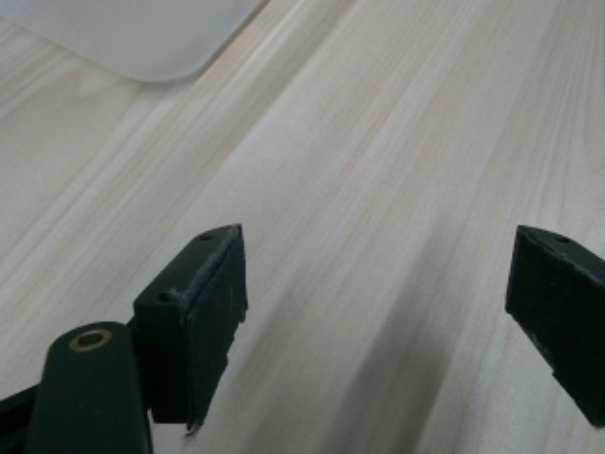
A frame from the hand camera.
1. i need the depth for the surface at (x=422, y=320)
About 12.4 cm from the camera.
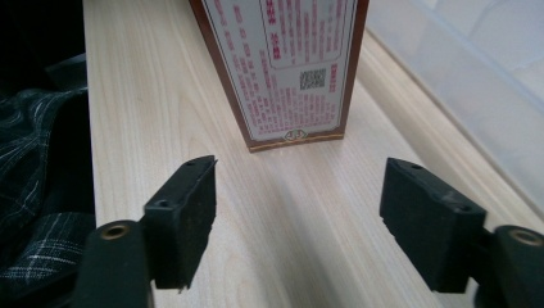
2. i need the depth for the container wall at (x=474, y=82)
About 13.5 cm from the camera.
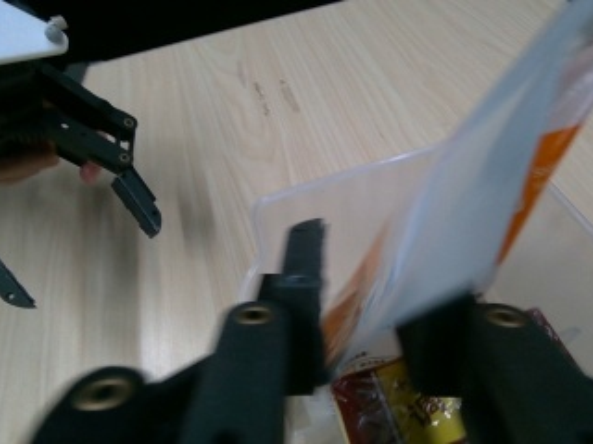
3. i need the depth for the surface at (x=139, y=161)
About 34.4 cm from the camera.
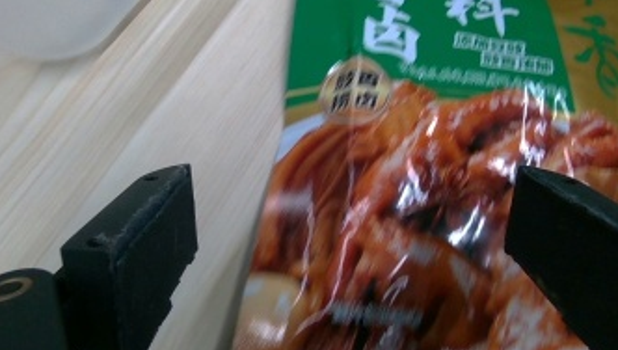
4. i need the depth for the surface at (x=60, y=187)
About 12.8 cm from the camera.
